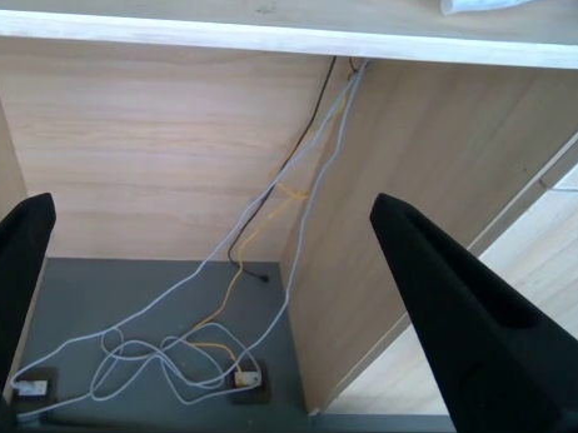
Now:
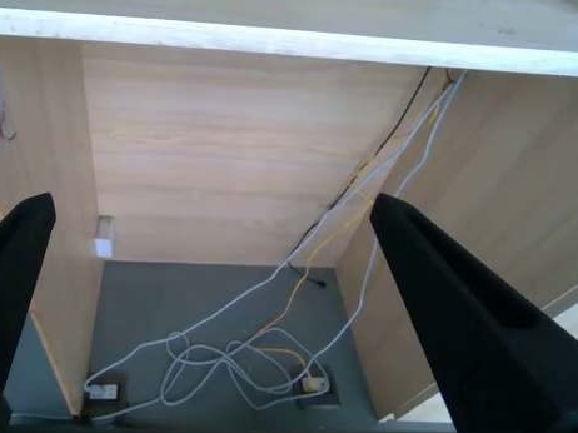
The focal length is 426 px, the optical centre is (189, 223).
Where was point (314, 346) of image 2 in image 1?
[249, 339]
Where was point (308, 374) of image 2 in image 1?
[238, 368]
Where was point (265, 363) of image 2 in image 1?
[199, 358]
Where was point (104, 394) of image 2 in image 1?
[33, 390]
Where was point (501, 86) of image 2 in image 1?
[393, 75]
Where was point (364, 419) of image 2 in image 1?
[294, 413]
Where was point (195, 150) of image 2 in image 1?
[117, 145]
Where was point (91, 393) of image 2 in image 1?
[20, 389]
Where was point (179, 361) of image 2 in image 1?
[112, 356]
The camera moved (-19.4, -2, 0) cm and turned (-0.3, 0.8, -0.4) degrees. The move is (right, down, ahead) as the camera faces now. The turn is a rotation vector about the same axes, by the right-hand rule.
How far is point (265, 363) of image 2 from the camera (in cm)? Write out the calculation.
Same point in image 1: (199, 358)
Lens distortion: small
Without the rotation = (199, 358) rotated by (0.3, -0.8, 0.4) degrees = (192, 356)
Disparity in x = 192 - 265 = -73 px
Pixels from centre = 192 - 189 = 3 px
Depth = (focal length · move right - pixels from centre · move ahead) / disparity = (426 · (-19.4) - 3 · 0) / (-73) = (-8264.4 - 0) / (-73) = -8264.4 / (-73) = 113.2 cm
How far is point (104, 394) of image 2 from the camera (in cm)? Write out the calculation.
Same point in image 1: (33, 390)
Lens distortion: small
Without the rotation = (33, 390) rotated by (0.3, -0.8, 0.4) degrees = (25, 387)
Disparity in x = 25 - 104 = -79 px
Pixels from centre = 25 - 189 = -164 px
Depth = (focal length · move right - pixels from centre · move ahead) / disparity = (426 · (-19.4) - (-164) · 0) / (-79) = (-8264.4 - 0) / (-79) = -8264.4 / (-79) = 104.6 cm
